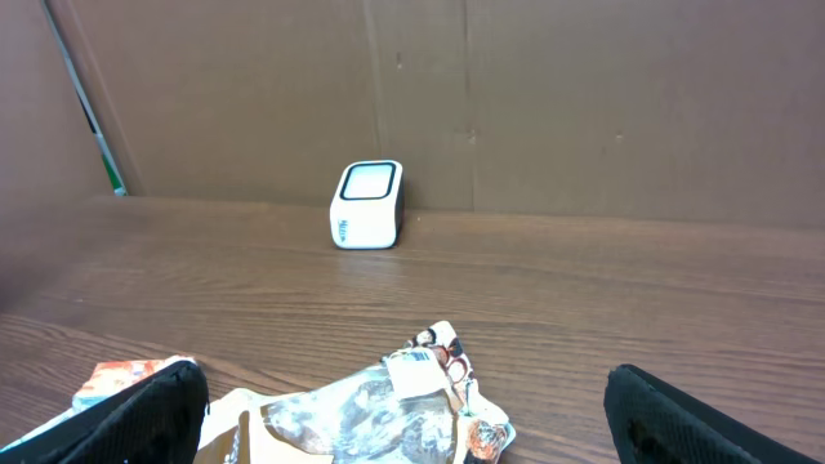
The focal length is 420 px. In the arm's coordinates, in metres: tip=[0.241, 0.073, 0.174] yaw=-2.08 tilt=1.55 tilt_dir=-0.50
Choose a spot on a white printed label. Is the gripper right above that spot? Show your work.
White printed label: at (417, 373)
Going straight down, the gripper lands: below the picture
Offset right in the picture ≈ -0.012 m
Offset up in the picture ≈ 0.163 m
Picture right, in the arm's axes = (cos(yaw), sin(yaw)) = (cos(-2.08), sin(-2.08)) = (-0.487, -0.873)
Picture up, in the arm's axes = (-sin(yaw), cos(yaw)) = (0.873, -0.487)
Move = offset right × picture right + offset up × picture up = -0.012 × (-0.487, -0.873) + 0.163 × (0.873, -0.487) = (0.148, -0.069) m
Target = tip + move = (0.241, 0.073) + (0.148, -0.069) = (0.389, 0.004) m
Distance to move = √(0.148² + (-0.069)²) = 0.163 m
Lined up (within 0.02 m)? 0.163 ≥ 0.02, so no
